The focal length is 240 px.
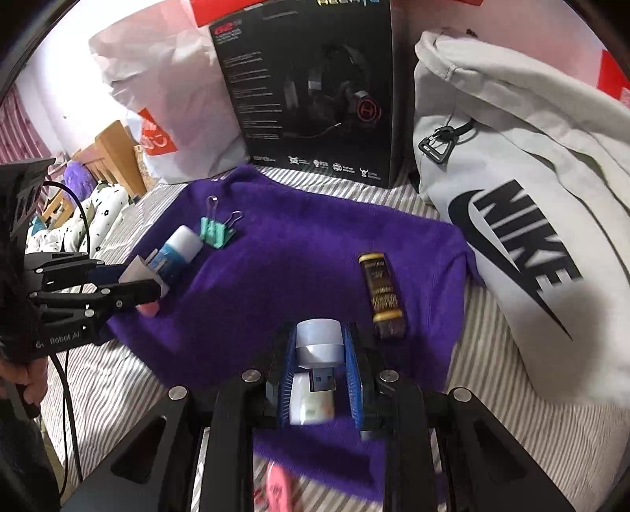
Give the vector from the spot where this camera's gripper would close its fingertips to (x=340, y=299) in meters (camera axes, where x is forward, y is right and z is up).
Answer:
(0.069, 0.016, 0.010)

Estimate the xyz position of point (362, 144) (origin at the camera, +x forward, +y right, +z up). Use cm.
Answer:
(23.9, 4.7, 13.5)

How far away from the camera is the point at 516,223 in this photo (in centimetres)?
12.2

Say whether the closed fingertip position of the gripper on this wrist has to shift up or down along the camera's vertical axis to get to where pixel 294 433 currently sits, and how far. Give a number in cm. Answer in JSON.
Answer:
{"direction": "down", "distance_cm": 8.1}

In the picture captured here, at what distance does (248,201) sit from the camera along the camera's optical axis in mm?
263

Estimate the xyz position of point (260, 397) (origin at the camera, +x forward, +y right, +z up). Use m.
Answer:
(0.068, -0.019, -0.042)

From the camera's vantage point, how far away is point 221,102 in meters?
0.255

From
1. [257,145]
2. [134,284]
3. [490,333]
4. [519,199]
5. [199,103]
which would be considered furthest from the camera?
[257,145]

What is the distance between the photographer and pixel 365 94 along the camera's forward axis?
0.187 meters

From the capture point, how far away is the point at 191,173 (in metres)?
0.323

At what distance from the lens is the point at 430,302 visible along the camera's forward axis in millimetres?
175

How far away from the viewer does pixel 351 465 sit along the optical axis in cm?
12.1

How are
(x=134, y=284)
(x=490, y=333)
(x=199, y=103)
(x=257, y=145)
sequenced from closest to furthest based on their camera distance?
(x=134, y=284), (x=490, y=333), (x=199, y=103), (x=257, y=145)

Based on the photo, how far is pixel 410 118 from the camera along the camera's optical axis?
0.707 ft

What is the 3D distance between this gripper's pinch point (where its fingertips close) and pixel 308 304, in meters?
0.073

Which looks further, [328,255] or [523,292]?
[328,255]

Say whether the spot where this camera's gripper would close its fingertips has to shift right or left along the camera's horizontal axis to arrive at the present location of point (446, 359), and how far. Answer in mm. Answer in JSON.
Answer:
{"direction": "right", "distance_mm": 79}

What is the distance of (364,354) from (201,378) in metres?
0.156

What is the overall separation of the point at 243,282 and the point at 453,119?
24.9cm

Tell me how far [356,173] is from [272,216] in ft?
0.376

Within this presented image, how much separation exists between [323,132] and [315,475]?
31.5 cm

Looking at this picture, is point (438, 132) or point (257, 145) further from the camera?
point (257, 145)

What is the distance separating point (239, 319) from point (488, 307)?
22.2 centimetres

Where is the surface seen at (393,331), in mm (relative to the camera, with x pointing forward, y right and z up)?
(168, 54, -47)

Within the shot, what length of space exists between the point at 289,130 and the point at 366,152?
3.91 inches

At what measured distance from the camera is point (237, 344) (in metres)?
0.188

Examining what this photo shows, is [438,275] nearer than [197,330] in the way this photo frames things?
Yes
